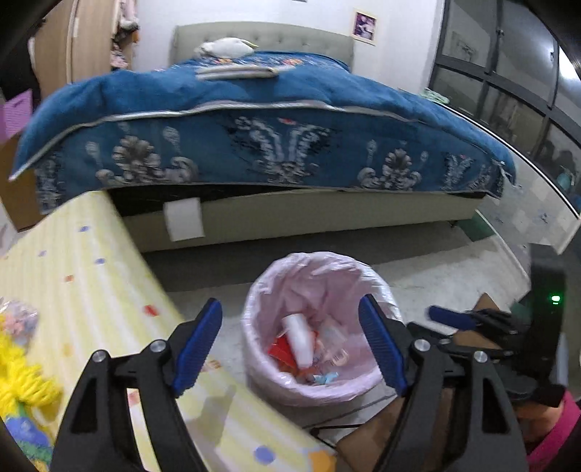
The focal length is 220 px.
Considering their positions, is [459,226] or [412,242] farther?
[459,226]

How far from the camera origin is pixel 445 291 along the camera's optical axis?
0.736 m

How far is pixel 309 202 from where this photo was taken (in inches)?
22.45

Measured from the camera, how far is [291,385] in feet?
0.819

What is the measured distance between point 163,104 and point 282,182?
0.963 ft

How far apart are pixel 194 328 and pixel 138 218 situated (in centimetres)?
48.2

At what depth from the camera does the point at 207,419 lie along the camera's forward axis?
0.363 feet

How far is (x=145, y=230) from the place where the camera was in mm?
465

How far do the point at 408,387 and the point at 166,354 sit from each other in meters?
0.087

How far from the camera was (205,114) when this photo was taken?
31.1 centimetres

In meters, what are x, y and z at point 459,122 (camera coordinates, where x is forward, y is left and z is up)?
(0.459, -0.523, 0.377)

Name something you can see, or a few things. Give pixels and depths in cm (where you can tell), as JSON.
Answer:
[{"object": "white wall", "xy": [309, 14]}, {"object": "yellow striped mat", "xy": [84, 275]}, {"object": "bed", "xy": [275, 214], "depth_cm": 57.2}]

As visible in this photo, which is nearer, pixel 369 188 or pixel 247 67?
pixel 247 67

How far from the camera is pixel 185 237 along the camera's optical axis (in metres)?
0.496

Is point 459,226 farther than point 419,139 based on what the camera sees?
Yes

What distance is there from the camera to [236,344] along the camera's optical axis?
53.7 centimetres

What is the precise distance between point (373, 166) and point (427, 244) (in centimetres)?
64.4

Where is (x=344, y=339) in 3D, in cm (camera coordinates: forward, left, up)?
(48.1, -12.9, -22.0)
